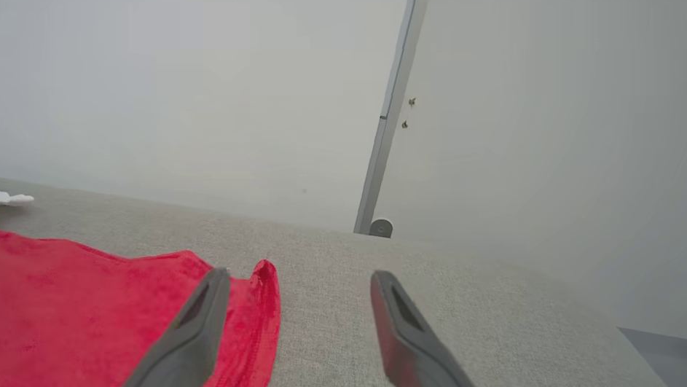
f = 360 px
### Tell me how far into the scene the slim dark post located at (388, 137) sits, measured from the camera.
1: 24.9 in
2: 16.4 in
1

### Tell me how far into the scene the spot at (39, 150) sits, measured from the camera.
1: 23.3 in
2: 12.5 in
1

### Tell me how far into the scene the spot at (591, 189) sits, measured from the camera.
1: 16.9 in
2: 27.6 in
2

### Tell me how far into the scene the spot at (122, 246) sits, measured from the camera.
1: 11.2 in
2: 5.2 in
1

